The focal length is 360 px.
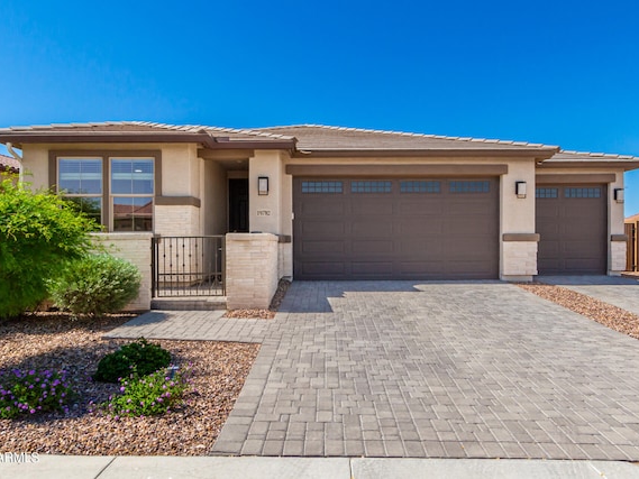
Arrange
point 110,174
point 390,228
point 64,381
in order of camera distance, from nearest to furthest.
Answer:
point 64,381 → point 110,174 → point 390,228

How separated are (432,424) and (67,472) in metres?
2.68

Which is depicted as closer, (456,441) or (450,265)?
(456,441)

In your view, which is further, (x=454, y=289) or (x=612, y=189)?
(x=612, y=189)

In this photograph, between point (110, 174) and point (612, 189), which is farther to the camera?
point (612, 189)

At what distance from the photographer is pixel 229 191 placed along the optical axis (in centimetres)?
1240

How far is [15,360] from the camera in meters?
4.44

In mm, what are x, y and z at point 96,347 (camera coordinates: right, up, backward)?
(-3057, -1474, -4955)

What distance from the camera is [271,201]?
9.74 metres

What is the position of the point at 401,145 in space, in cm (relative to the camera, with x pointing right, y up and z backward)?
(245, 282, -1078)

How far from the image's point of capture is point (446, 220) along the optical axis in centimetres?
1074

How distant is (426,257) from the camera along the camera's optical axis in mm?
10768

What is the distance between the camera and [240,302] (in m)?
7.06

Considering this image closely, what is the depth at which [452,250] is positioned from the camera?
35.4 feet

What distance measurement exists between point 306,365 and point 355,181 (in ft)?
23.8

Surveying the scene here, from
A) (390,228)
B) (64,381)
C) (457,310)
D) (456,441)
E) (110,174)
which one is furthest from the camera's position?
(390,228)

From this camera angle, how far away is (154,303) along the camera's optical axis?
7.16 metres

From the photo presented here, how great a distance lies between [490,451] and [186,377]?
117 inches

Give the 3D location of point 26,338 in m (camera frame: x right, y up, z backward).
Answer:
(-4.36, -1.47, -5.39)

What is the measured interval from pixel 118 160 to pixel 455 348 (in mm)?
8652

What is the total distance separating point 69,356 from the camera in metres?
4.59

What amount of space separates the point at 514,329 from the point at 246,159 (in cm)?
760

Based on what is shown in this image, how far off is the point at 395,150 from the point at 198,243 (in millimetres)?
5986
